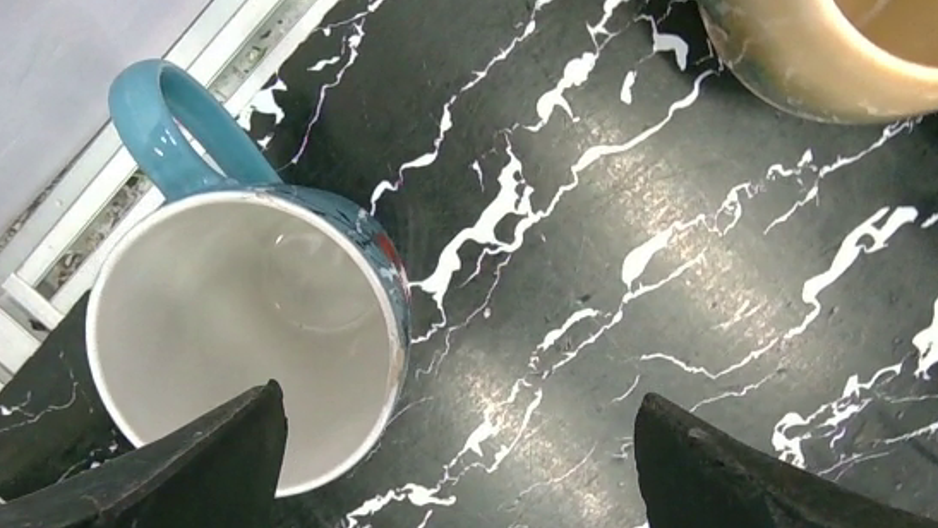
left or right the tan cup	right
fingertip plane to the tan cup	11.7 centimeters
